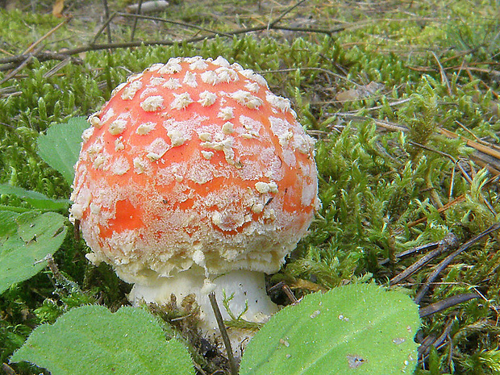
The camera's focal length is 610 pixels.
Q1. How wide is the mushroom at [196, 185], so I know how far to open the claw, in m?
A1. Maybe 0.066 m.

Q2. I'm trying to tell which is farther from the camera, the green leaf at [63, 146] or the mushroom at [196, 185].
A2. The more distant is the green leaf.

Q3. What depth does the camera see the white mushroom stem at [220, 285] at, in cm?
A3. Approximately 17.5 cm.

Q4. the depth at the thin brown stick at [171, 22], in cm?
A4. 31.7 cm or so.

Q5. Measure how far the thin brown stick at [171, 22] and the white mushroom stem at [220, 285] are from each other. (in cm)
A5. About 18.6 cm.

